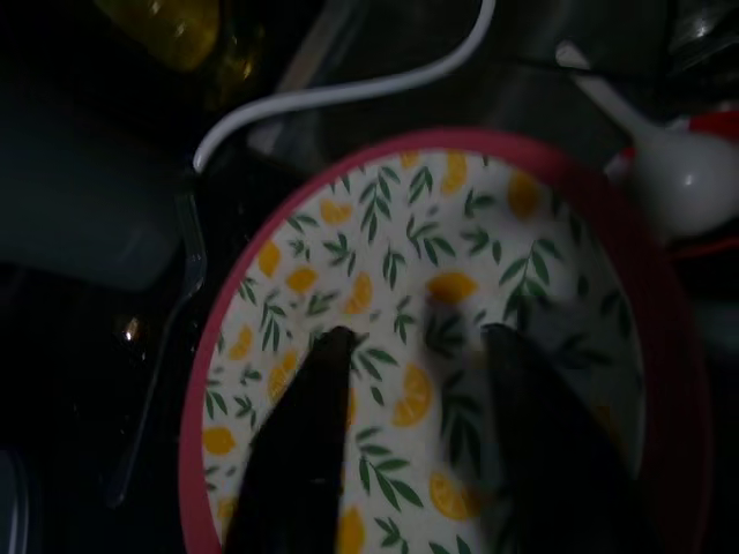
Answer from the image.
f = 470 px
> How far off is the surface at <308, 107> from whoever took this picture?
13 inches
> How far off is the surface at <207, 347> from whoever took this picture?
9 inches
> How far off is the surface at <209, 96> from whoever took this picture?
14 inches
